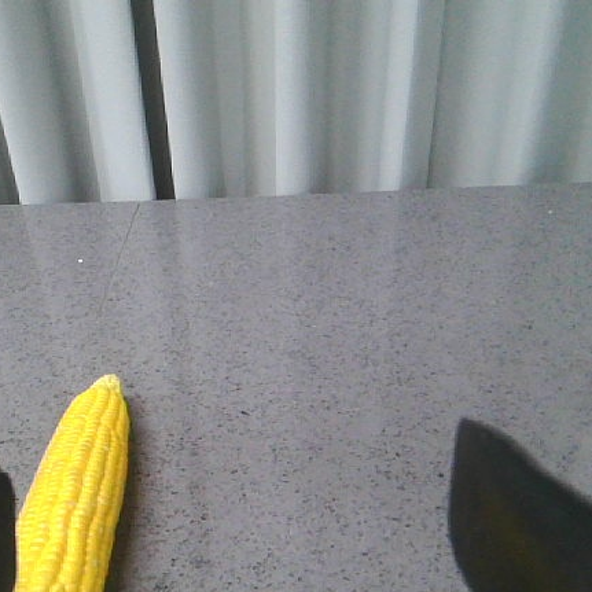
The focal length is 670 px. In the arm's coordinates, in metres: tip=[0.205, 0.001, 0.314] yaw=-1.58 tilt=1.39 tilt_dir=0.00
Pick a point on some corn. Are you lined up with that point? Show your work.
Corn: pixel (74, 513)
Going straight down, the gripper lands: below the image
Offset right in the image: about -0.088 m
Offset up in the image: about 0.141 m
Image right, in the arm's axes = (cos(yaw), sin(yaw)) = (cos(-1.58), sin(-1.58)) = (-0.009, -1.000)
Image up, in the arm's axes = (-sin(yaw), cos(yaw)) = (1.000, -0.009)
Move = offset right * image right + offset up * image up = -0.088 * (-0.009, -1.000) + 0.141 * (1.000, -0.009) = (0.142, 0.087) m
New position = tip + move = (0.205, 0.001) + (0.142, 0.087) = (0.347, 0.088) m
Distance to move = sqrt(0.142^2 + 0.087^2) = 0.167 m
Lined up (within 0.02 m)? 0.167 >= 0.02, so no
